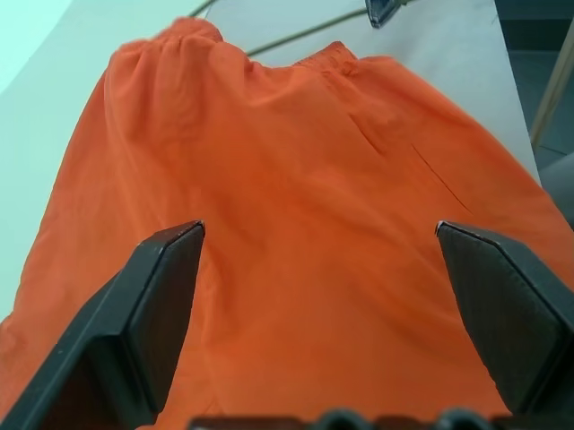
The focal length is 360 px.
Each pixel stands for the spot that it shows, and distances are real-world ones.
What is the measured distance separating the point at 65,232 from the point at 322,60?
251mm

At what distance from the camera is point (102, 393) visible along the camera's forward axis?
61 mm

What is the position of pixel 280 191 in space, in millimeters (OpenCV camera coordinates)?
(-4, -17, 251)

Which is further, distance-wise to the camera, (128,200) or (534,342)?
(128,200)

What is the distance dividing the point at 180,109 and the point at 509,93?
26.3 cm

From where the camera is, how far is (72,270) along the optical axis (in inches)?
10.72

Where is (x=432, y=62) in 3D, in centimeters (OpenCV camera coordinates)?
(14.0, -14.6, 33.3)

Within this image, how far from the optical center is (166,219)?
24.5 centimetres

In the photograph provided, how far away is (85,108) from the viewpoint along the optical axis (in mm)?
293

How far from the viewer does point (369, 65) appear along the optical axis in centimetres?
28.3

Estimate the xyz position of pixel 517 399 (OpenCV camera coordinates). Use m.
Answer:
(0.047, 0.037, 0.070)

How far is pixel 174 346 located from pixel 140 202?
7.55 inches

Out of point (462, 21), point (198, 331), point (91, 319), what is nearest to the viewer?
point (91, 319)

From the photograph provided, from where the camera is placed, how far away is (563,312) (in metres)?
0.060

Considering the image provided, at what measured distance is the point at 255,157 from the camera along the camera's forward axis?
0.823 feet

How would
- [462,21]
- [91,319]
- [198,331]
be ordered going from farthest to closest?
[462,21], [198,331], [91,319]

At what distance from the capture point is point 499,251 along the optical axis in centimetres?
7.7

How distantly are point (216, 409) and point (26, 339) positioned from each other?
0.558ft

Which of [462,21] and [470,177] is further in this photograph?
[462,21]

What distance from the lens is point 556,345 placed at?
0.060 meters

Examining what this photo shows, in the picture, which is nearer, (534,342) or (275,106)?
(534,342)
